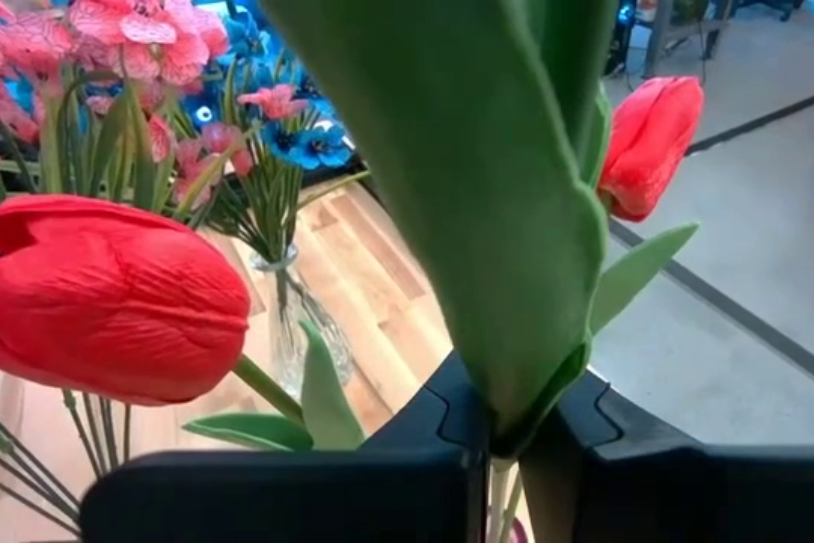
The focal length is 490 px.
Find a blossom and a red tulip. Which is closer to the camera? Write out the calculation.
Blossom: pixel (275, 98), depth ≈ 23.1 cm
Red tulip: pixel (118, 299), depth ≈ 8.0 cm
Compare the depths: 8.0 < 23.1
Closer: red tulip
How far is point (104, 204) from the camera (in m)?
0.084
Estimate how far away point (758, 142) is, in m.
2.384
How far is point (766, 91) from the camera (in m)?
2.788
